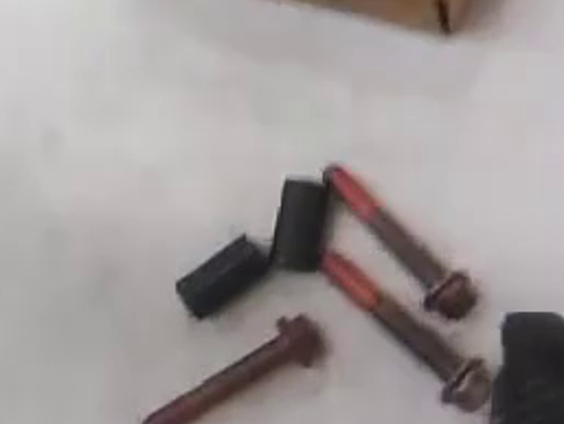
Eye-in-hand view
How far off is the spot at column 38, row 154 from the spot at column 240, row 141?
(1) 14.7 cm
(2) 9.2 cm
(2)
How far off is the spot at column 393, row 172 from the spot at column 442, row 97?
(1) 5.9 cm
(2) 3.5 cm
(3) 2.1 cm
(2)
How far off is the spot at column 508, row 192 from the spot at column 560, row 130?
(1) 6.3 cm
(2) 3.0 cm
(2)
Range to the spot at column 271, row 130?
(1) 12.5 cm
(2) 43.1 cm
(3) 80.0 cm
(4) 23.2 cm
(2)
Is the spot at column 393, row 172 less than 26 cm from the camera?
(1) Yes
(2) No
(2)
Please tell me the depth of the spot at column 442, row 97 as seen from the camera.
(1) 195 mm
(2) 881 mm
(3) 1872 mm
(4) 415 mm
(4)
